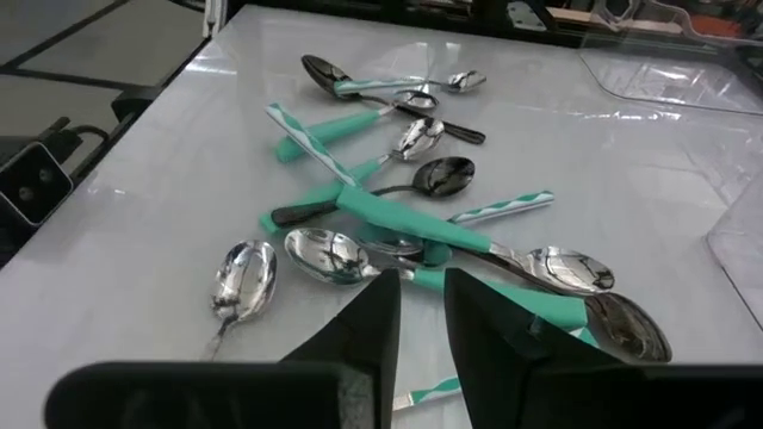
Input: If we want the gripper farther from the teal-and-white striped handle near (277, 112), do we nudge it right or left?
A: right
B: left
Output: A
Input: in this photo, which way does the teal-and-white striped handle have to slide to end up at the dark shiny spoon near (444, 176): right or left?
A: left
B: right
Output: B
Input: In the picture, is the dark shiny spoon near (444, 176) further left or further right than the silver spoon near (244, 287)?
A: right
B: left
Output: A
